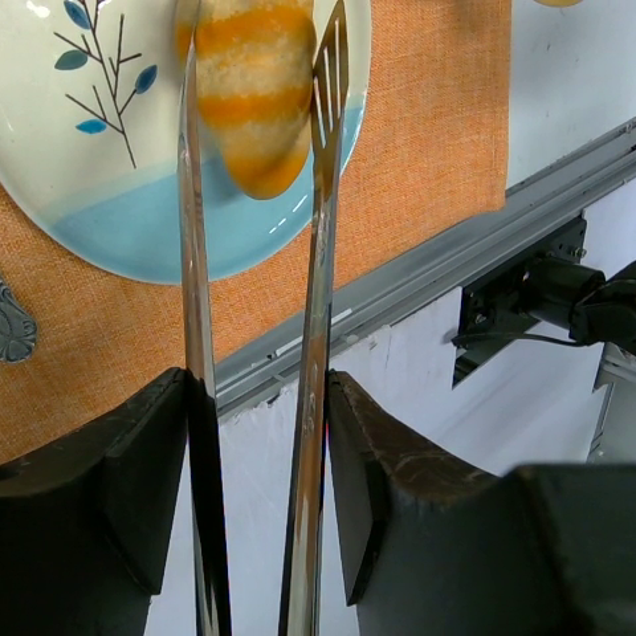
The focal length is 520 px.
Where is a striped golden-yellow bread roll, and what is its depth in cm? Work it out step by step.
Position in the image: (255, 45)
Edges: (198, 99), (309, 99)
Apparent span = 309 − 198 = 111 px
Real span ≈ 4.8 cm
Depth = focal length × real span ÷ apparent span = 520 × 4.8 ÷ 111 = 22.5 cm
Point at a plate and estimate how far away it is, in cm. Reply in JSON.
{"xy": [84, 158], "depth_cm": 22.5}
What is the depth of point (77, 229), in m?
0.234
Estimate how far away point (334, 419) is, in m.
0.126
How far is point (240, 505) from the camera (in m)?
0.395
